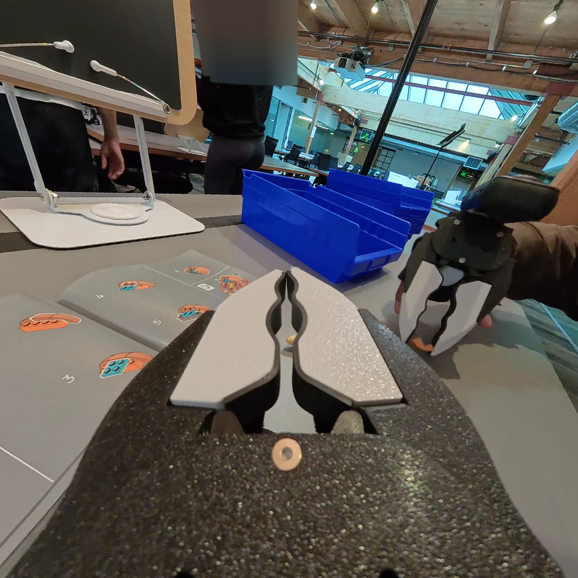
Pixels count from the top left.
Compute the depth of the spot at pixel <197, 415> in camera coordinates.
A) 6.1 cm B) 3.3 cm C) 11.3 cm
A
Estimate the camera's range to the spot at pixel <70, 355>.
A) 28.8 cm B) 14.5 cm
B
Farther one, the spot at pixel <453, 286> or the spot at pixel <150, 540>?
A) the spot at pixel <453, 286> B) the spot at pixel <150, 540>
A
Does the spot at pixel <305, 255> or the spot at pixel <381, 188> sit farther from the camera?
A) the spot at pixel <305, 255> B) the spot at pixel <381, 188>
B
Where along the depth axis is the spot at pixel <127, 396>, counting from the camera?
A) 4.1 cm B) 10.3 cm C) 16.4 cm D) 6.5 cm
D
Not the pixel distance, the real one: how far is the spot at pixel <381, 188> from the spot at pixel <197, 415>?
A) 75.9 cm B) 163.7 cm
A
